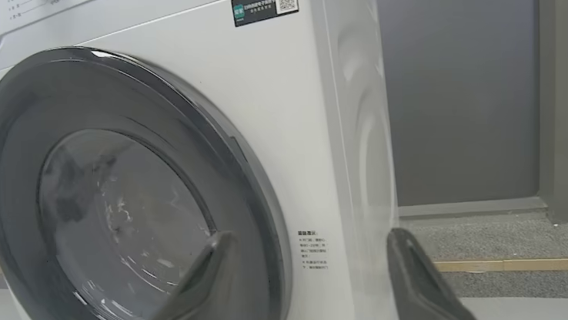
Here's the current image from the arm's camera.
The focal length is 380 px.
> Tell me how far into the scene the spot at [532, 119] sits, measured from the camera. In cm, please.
about 120.8 centimeters
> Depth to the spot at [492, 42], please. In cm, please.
about 120.1 centimeters
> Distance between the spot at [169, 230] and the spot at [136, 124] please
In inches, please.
about 6.1 inches
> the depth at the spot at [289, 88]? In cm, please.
about 41.0 centimeters
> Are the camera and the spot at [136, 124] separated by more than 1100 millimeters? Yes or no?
no
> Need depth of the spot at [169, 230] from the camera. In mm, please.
about 529 millimeters
